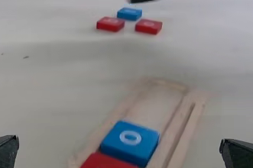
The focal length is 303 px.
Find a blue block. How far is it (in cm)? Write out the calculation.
Location: (129, 13)
Opposite edges: (117, 12), (141, 15)
Size in the image = √((141 - 117)² + (15 - 12)²) = 24 px
Physical size ≈ 3.5 cm
Depth = focal length × physical size / size in the image = 303 × 3.5 / 24 = 44.2 cm
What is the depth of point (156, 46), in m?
0.370
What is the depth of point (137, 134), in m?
0.202
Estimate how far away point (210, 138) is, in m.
0.227
